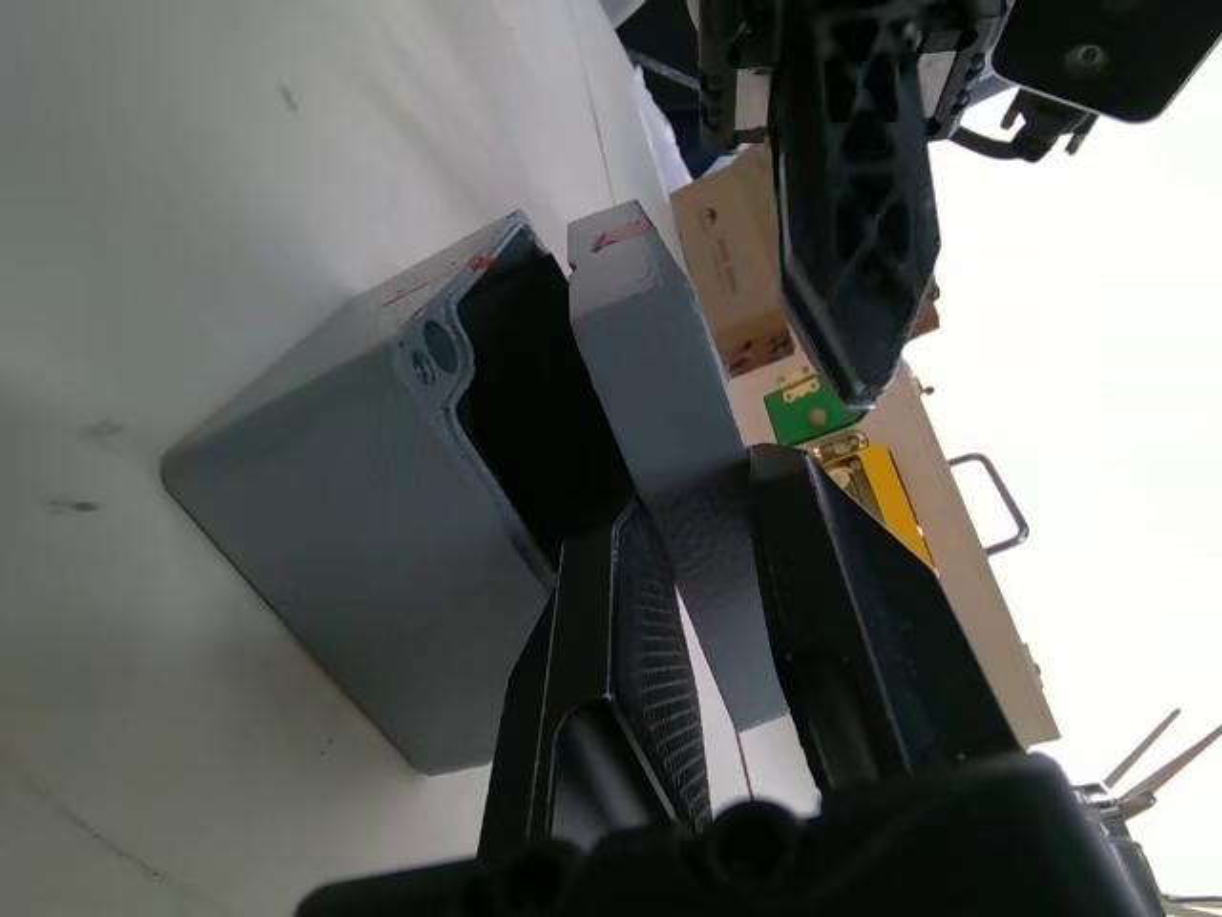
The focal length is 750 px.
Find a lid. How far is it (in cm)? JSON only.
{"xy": [659, 384], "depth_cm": 8.7}
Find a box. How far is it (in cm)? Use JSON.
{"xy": [344, 495], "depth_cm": 9.8}
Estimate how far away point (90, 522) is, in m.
0.086
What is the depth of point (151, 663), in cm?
8.8
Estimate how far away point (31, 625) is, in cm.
7.8
